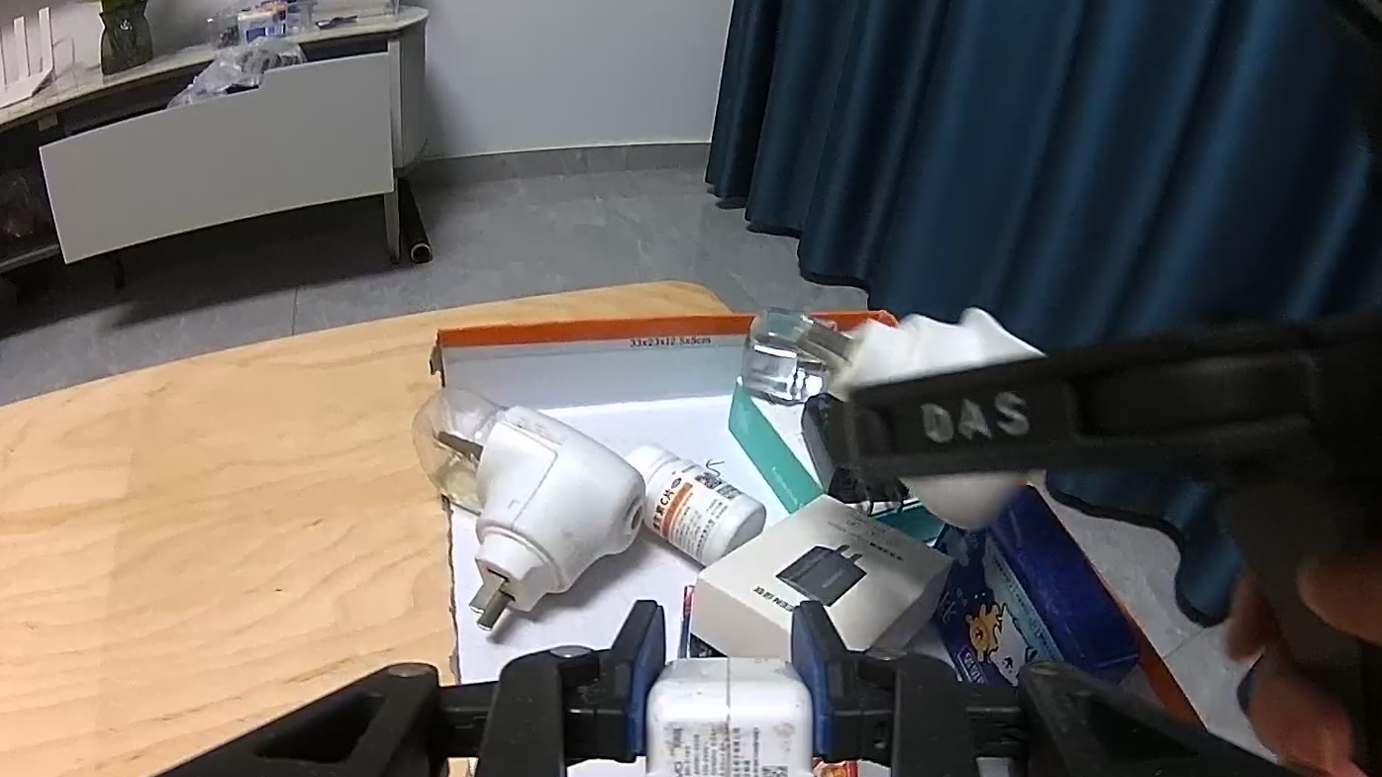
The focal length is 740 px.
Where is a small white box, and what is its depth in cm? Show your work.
Location: (878, 580)
Opposite edges: (695, 586), (949, 564)
Span in the image = sqrt((949 - 695)^2 + (586 - 564)^2) = 255 px
Actual span ≈ 8.3 cm
Depth = focal length * actual span / span in the image = 740 * 8.3 / 255 = 24.1 cm
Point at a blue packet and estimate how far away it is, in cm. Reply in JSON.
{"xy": [1021, 594], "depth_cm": 23.3}
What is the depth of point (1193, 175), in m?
0.66
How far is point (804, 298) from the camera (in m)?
1.27
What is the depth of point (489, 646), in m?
0.24
